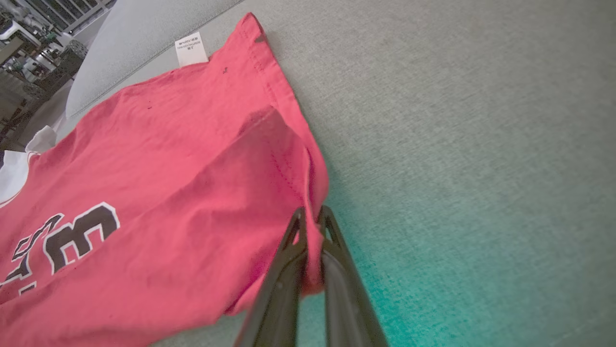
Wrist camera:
> The spot at 277,208 — depth, in centimeters?
~12.1 centimetres
> How far is the spot at 101,315 from where the picture was taken, in centimeters?
~12.5 centimetres
> Is the spot at 404,309 further back in the scene than the spot at 225,216?
No
